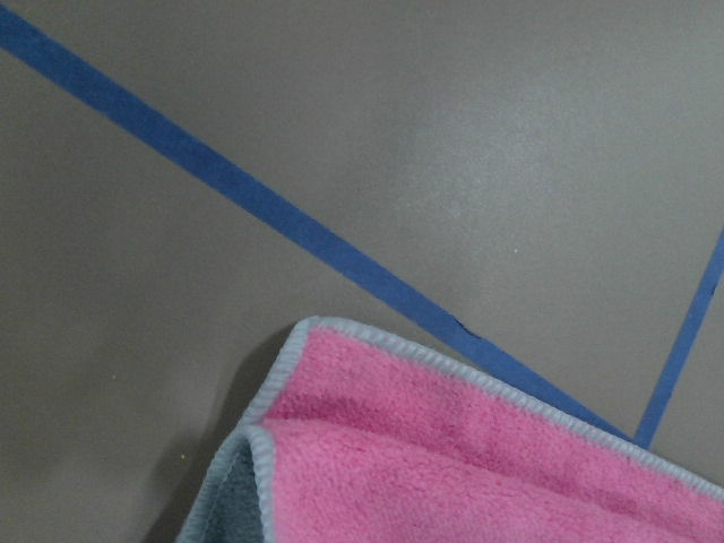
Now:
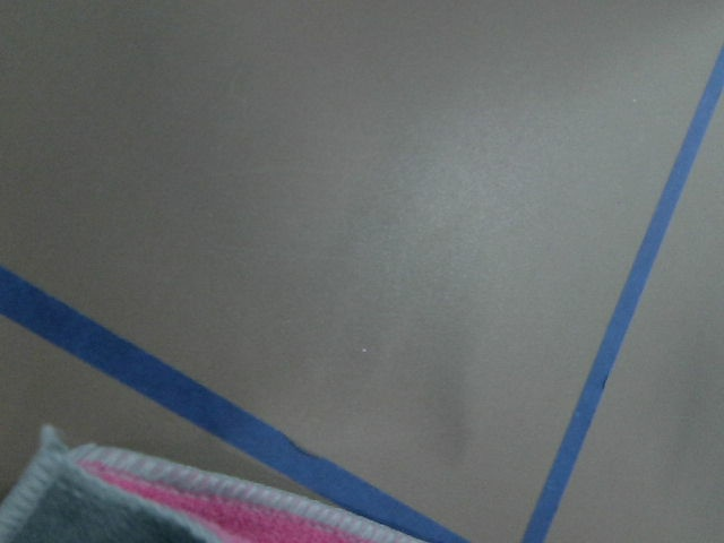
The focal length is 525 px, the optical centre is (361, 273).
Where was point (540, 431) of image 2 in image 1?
[658, 328]
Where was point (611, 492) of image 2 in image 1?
[716, 385]
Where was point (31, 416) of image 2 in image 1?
[271, 292]
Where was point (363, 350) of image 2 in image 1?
[515, 251]
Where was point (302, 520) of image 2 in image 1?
[473, 387]
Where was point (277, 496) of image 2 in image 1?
[456, 365]
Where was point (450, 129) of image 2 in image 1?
[585, 58]
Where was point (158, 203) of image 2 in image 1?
[356, 121]
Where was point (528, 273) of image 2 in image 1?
[650, 189]
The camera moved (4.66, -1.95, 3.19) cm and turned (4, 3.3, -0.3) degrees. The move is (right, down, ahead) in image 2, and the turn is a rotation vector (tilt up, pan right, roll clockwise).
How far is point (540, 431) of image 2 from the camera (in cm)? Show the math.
Match in image 1: (658, 328)
Lens distortion: small
With the camera's turn undone = (658, 328) rotated by (-4, -3.3, 0.3) degrees = (622, 365)
Disparity in x = 622 - 540 = 82 px
Pixels from centre = 622 - 361 = 261 px
Depth = (focal length * move right - pixels from centre * move ahead) / disparity = (525 * 4.66 - 261 * 3.19) / 82 = (2446.5 - 832.59) / 82 = 1613.91 / 82 = 19.7 cm
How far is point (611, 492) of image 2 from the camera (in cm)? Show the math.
Match in image 1: (716, 385)
Lens distortion: small
With the camera's turn undone = (716, 385) rotated by (-4, -3.3, 0.3) degrees = (678, 421)
Disparity in y = 421 - 492 = -71 px
Pixels from centre = 421 - 273 = 148 px
Depth = (focal length * move down - pixels from centre * move ahead) / disparity = (525 * (-1.95) - 148 * 3.19) / (-71) = (-1023.75 - 472.12) / (-71) = -1495.87 / (-71) = 21.1 cm
